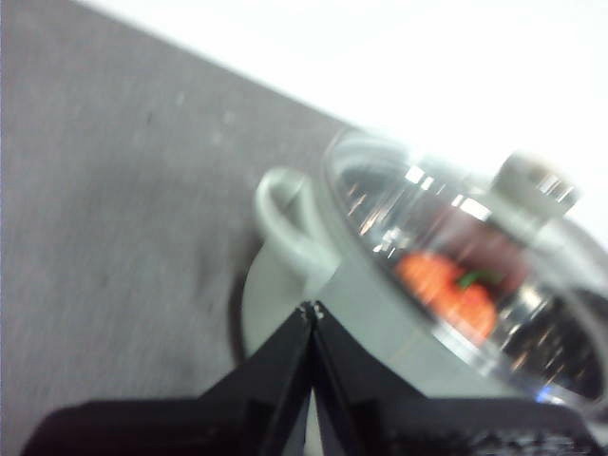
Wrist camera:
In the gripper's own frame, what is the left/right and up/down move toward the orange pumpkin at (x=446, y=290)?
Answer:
right: 3.7 inches; down: 2.8 inches
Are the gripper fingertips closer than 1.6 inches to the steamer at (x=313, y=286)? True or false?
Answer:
false
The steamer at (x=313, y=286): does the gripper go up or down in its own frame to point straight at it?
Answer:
down
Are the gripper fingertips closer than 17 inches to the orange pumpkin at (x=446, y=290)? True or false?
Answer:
true
